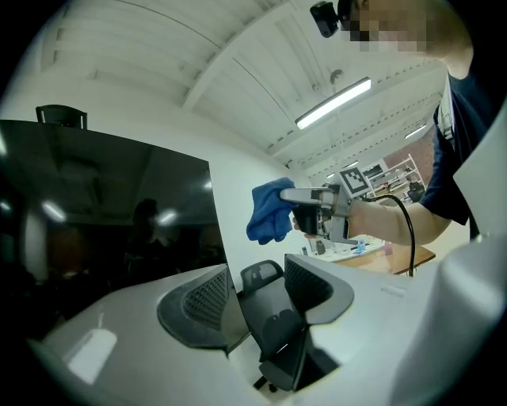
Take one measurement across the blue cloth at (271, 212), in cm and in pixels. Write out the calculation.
Real size ≈ 13.3 cm
Endpoints: (267, 243), (277, 179)
Size in the image = sqrt((277 - 267)^2 + (243 - 179)^2) = 65 px
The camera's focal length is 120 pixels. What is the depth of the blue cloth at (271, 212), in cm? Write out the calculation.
Depth = focal length * real size / size in the image = 120 * 13.3 / 65 = 24.6 cm
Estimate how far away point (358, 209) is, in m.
0.199
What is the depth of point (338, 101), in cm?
102.3
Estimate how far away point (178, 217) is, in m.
0.312
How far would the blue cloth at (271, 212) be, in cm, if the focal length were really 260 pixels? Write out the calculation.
Depth = focal length * real size / size in the image = 260 * 13.3 / 65 = 53.2 cm
